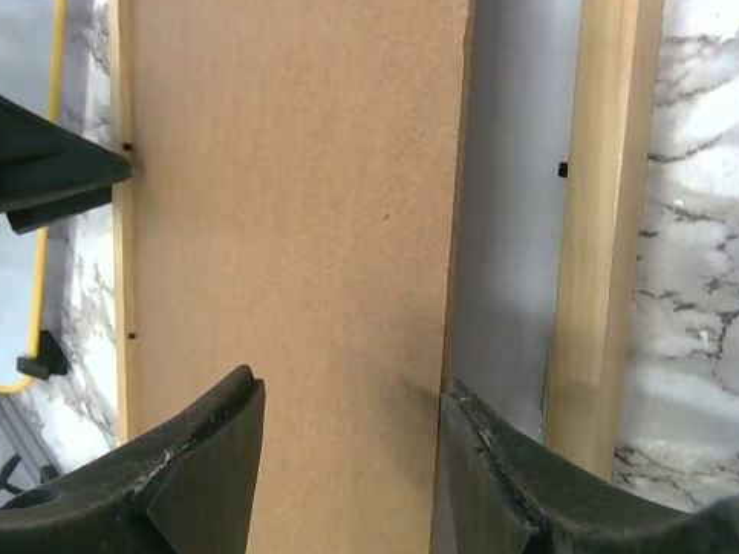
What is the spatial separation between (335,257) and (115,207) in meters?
0.244

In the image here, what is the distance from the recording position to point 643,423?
6.50 inches

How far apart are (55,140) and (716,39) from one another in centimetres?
31.5

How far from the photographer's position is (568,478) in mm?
84

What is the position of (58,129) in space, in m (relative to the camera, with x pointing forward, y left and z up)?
(0.332, 0.170, 0.081)

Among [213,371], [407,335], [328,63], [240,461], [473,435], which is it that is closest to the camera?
[473,435]

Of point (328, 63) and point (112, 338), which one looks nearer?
point (328, 63)

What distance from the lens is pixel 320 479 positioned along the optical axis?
225 millimetres

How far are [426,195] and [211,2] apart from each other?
0.180 meters

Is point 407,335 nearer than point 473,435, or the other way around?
point 473,435

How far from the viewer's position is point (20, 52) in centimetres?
44.0

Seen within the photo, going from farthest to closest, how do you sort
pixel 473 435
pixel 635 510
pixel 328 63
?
pixel 328 63 > pixel 473 435 > pixel 635 510

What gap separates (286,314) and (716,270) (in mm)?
151

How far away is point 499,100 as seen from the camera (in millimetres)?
197

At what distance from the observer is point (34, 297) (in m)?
0.504

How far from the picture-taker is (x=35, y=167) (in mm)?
327

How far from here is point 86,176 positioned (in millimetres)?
339

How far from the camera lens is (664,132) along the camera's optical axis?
160mm

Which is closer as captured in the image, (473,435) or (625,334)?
(473,435)

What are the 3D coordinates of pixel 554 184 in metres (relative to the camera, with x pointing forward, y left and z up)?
(0.184, -0.056, 0.028)

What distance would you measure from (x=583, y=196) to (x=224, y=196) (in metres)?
0.180

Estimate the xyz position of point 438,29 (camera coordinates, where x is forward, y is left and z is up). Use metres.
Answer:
(0.159, -0.018, 0.064)

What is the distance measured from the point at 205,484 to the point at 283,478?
155 millimetres
